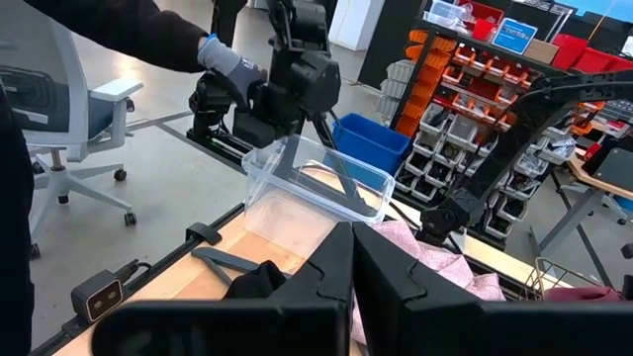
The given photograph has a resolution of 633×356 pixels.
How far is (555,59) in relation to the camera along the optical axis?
5.785ft

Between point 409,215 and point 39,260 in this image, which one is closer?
point 409,215

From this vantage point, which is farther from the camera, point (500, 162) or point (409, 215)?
point (409, 215)

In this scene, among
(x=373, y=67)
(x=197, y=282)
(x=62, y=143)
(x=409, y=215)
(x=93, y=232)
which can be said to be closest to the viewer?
(x=197, y=282)

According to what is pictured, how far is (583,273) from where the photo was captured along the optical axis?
7.826ft

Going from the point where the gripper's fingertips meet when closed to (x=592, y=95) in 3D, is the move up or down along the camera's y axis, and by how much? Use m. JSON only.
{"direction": "up", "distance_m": 0.134}

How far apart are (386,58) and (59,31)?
3.98 meters

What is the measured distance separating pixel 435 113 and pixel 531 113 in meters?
1.84

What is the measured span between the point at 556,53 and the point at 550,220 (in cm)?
183.7

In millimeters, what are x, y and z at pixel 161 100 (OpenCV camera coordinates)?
(-1382, -709, 2834)

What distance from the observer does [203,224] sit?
1.898ft

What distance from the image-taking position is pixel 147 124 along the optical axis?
2.44m

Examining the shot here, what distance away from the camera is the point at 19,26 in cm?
102.9

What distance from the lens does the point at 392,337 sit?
0.06 metres

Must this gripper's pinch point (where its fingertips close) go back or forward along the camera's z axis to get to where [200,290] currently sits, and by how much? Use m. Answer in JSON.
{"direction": "forward", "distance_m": 0.366}

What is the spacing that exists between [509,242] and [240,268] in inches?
98.55

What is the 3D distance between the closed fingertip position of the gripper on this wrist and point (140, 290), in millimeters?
447

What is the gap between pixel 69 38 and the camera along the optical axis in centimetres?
105.9

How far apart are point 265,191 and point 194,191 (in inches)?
61.04

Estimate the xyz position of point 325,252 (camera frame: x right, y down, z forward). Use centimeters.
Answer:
(0.2, 1.8, 8.0)

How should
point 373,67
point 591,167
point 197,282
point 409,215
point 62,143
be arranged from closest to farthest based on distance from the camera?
1. point 197,282
2. point 409,215
3. point 62,143
4. point 591,167
5. point 373,67

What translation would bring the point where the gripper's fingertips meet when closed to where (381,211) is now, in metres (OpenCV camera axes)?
(0.092, 0.031, 0.408)

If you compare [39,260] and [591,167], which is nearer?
[39,260]

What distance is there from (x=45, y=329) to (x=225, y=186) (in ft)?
3.69

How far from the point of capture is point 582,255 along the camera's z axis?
261.2 cm

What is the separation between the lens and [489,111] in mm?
2009

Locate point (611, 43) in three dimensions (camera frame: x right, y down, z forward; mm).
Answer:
(3363, -1568, 3649)
